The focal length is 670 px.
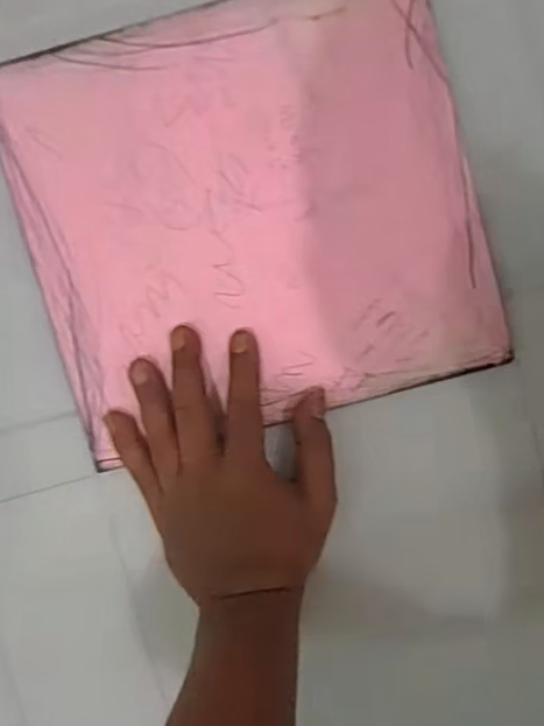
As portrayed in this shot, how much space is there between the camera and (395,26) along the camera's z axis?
376 millimetres

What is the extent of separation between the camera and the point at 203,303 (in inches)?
15.56

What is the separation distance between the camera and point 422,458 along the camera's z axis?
44.1cm

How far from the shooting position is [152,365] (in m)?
0.40

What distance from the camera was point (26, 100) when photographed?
384 millimetres

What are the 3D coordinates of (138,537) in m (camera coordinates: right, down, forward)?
(-0.081, 0.107, 0.410)

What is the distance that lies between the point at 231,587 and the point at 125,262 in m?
0.19

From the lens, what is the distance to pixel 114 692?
409 millimetres

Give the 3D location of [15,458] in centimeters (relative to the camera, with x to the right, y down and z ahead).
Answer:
(-15.8, 5.9, 41.8)

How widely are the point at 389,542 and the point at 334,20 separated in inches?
12.68

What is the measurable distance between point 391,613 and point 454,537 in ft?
0.22

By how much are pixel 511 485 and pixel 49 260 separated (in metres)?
0.31

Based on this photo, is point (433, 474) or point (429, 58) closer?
point (429, 58)

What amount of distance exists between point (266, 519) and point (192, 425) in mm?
65

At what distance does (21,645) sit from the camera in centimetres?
41.6

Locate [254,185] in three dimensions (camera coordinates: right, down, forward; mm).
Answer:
(-10, -102, 389)

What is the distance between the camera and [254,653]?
323mm

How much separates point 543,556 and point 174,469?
23.1 cm

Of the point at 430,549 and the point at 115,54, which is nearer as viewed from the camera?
the point at 115,54

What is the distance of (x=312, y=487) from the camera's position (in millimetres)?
376
